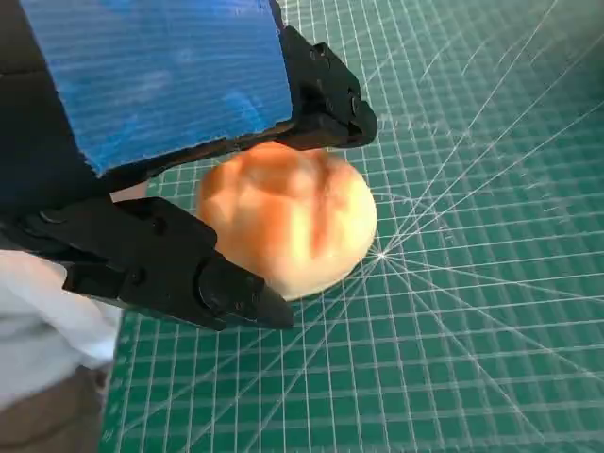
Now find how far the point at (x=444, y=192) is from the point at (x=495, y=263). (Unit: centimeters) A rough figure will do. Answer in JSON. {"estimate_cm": 4}
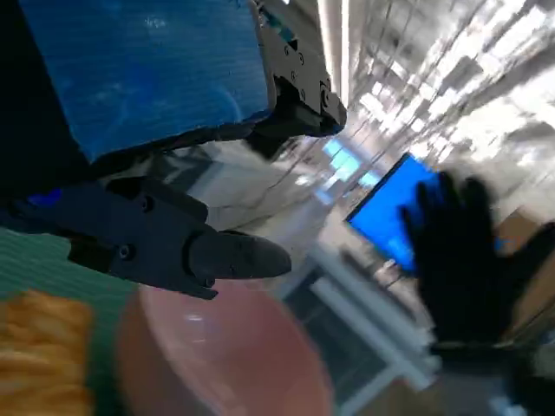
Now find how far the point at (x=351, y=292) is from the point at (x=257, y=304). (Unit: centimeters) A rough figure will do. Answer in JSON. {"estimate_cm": 80}
